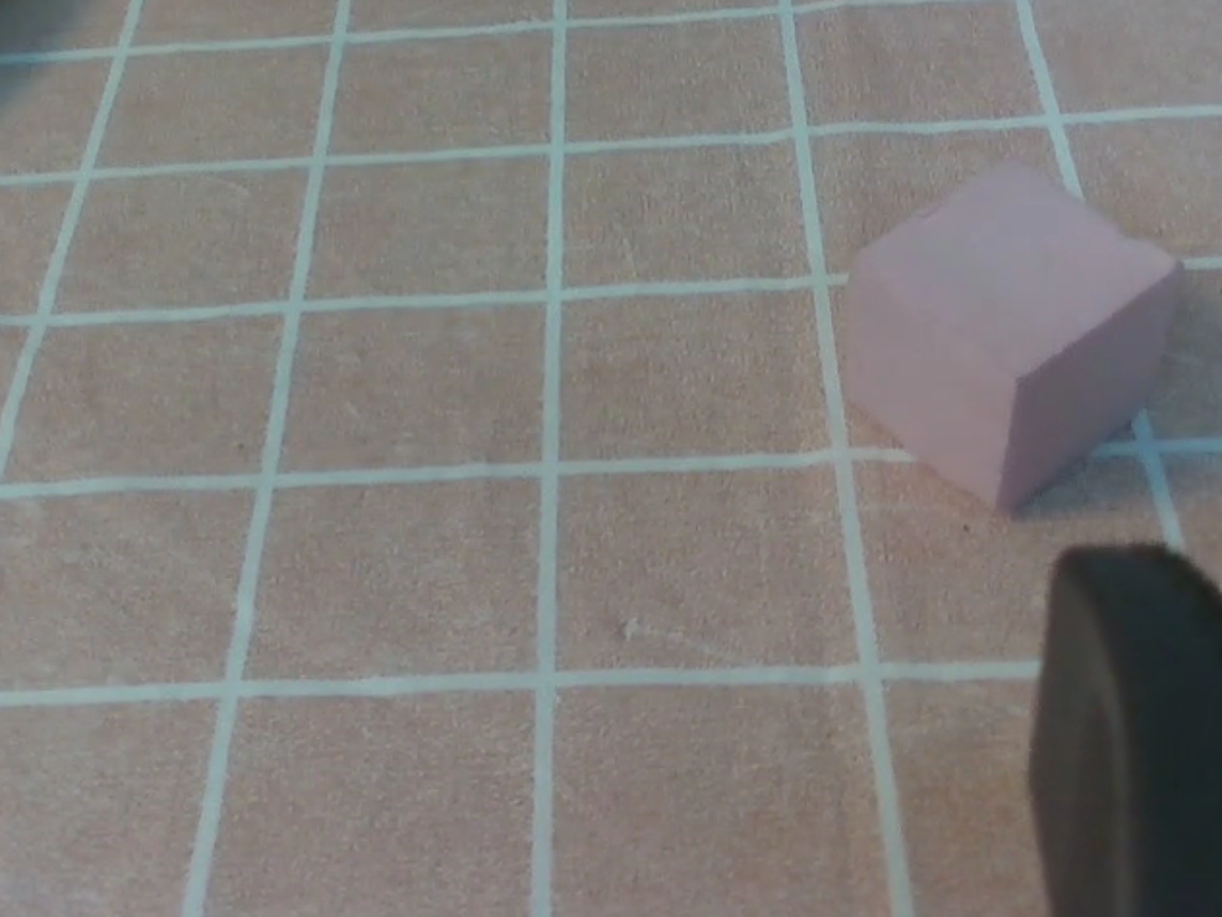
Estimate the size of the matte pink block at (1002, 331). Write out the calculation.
Physical span ≈ 5.1 cm
Edge pixels: (869, 246), (1132, 414)
Apparent span = √((1132 − 869)² + (414 − 246)²) = 312 px
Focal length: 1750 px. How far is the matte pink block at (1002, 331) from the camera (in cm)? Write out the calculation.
Distance = focal length × physical span ÷ apparent span = 1750 × 5.1 ÷ 312 = 28.6 cm
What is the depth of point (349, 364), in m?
0.316
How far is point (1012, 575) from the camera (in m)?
0.270
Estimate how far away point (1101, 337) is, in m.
0.259
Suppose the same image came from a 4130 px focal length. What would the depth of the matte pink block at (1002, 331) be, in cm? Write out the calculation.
Distance = focal length × physical span ÷ apparent span = 4130 × 5.1 ÷ 312 = 67.5 cm
